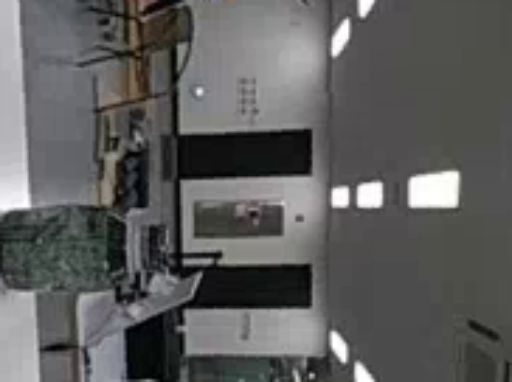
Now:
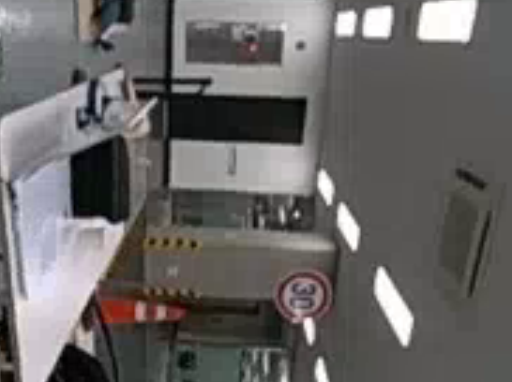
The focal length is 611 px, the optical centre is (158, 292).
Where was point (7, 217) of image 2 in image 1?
[81, 381]
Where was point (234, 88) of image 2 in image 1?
[241, 259]
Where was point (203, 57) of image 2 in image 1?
[210, 233]
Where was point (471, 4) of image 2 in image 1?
[453, 176]
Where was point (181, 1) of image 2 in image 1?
[187, 186]
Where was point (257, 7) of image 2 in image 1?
[256, 187]
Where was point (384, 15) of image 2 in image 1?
[374, 188]
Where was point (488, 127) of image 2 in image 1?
[490, 282]
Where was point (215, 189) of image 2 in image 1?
[229, 355]
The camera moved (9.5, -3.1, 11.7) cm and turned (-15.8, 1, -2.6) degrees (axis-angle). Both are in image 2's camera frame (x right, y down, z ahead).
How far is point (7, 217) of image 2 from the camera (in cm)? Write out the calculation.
In image 1: (81, 381)
Lens distortion: small
Without the rotation = (81, 381) rotated by (15.8, -1, 2.6) degrees = (70, 208)
Disparity in x = 70 − 7 = 63 px
Pixels from centre = 70 − 158 = -88 px
Depth = (focal length × move right − pixels from centre × move ahead) / disparity = (611 × 9.5 − (-88) × 11.7) / 63 = (5804.5 − (-1029.6)) / 63 = 6834.1 / 63 = 108.5 cm
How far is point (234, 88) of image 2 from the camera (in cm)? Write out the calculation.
In image 1: (241, 259)
Lens distortion: small
Without the rotation = (241, 259) rotated by (15.8, -1, 2.6) degrees = (240, 87)
Disparity in x = 240 − 234 = 6 px, too small to triangulate
Depth ≈ 894.0 cm
